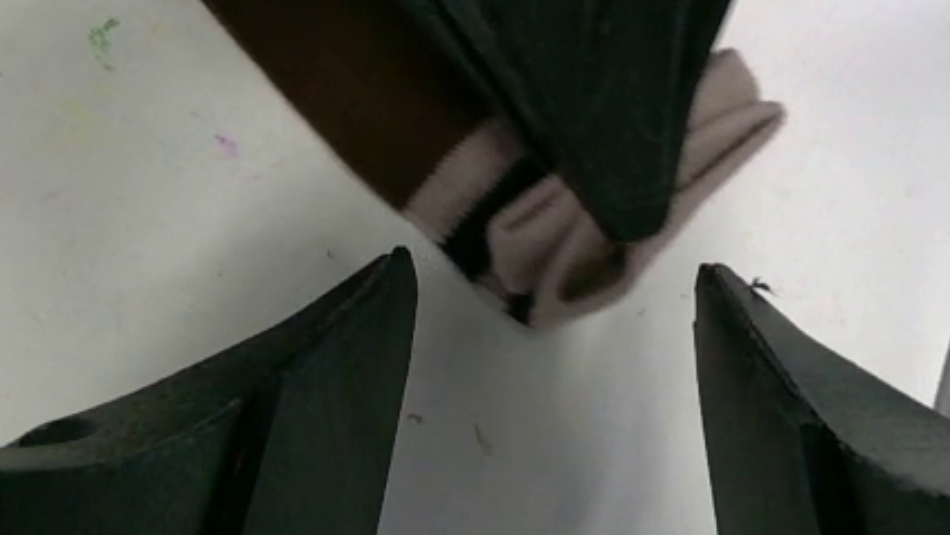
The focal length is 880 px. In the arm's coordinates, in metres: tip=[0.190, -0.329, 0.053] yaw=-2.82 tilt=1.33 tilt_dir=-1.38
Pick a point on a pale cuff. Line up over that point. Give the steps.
Pale cuff: pixel (546, 223)
Spot straight below the gripper: (465, 329)
Gap right in the picture ≈ 0.004 m
Gap up in the picture ≈ 0.015 m
Picture right, in the arm's axes = (cos(yaw), sin(yaw)) = (cos(-2.82), sin(-2.82)) = (-0.949, -0.316)
Picture up, in the arm's axes = (-sin(yaw), cos(yaw)) = (0.316, -0.949)
Move = gap right * picture right + gap up * picture up = 0.004 * (-0.949, -0.316) + 0.015 * (0.316, -0.949) = (0.001, -0.015) m
New position = tip + move = (0.190, -0.329) + (0.001, -0.015) = (0.191, -0.344) m
Distance to move = sqrt(0.001^2 + (-0.015)^2) = 0.015 m
Lined up before the move (within 0.02 m)? 0.015 < 0.02, so yes
